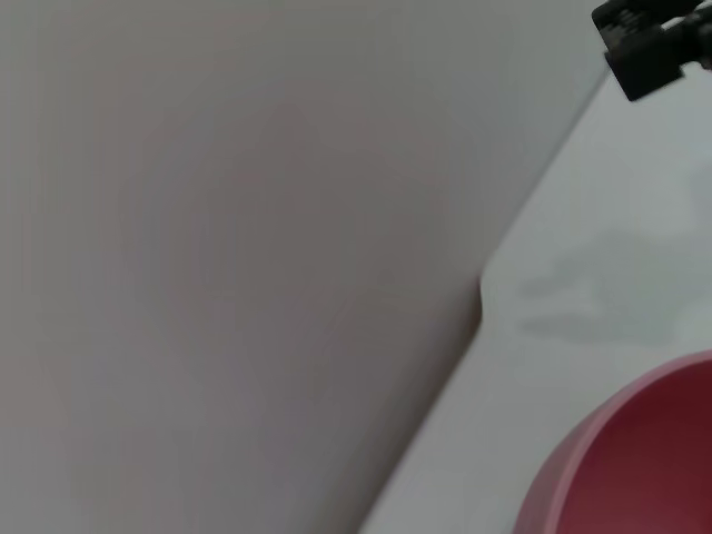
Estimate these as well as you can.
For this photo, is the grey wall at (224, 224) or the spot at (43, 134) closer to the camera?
spot at (43, 134)
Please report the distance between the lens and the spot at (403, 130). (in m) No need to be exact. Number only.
0.38
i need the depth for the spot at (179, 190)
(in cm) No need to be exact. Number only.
29
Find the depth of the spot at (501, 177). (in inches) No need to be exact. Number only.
18
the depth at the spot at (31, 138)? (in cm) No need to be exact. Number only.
24
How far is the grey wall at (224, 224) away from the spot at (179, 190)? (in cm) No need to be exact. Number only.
3
